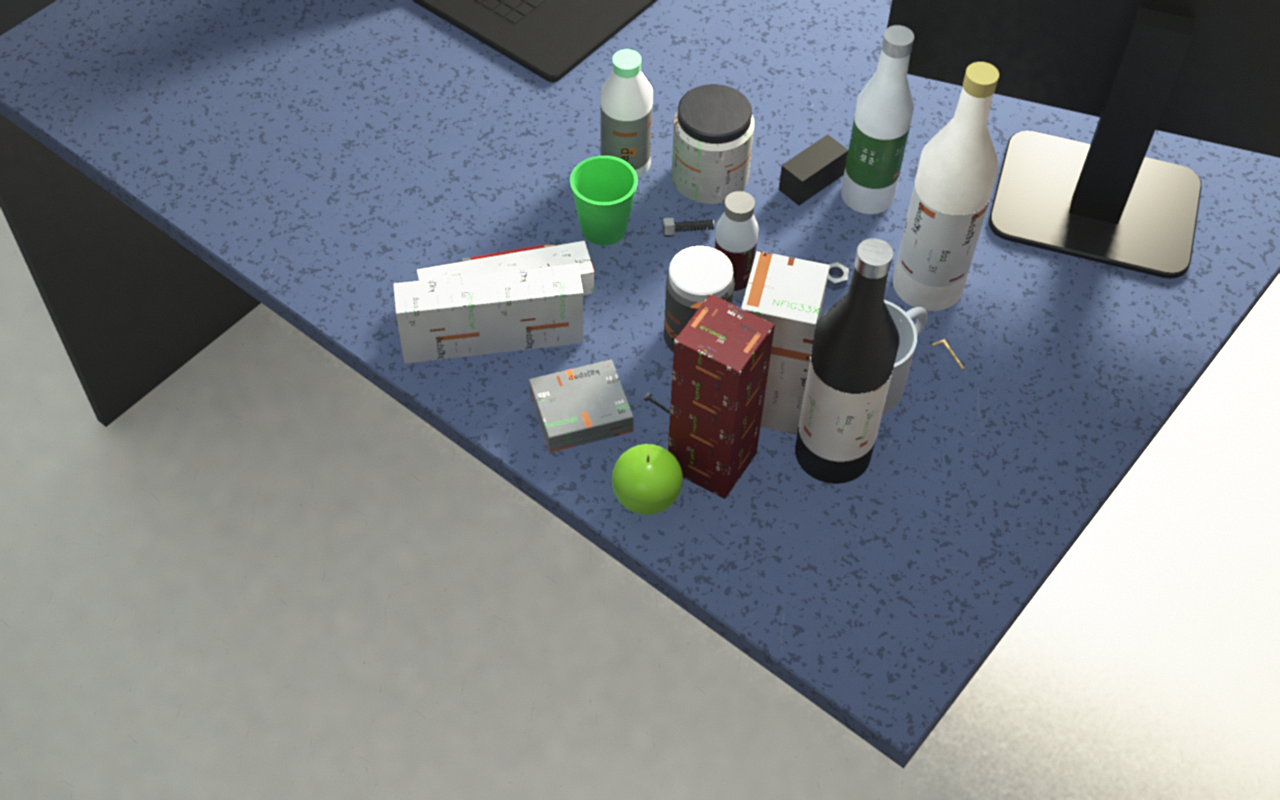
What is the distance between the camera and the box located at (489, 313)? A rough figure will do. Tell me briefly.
Maybe 1.6 meters.

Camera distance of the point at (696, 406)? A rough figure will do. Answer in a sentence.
The camera is 1.4 meters from the point at (696, 406).

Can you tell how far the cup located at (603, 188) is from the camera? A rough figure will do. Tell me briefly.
1.7 meters.

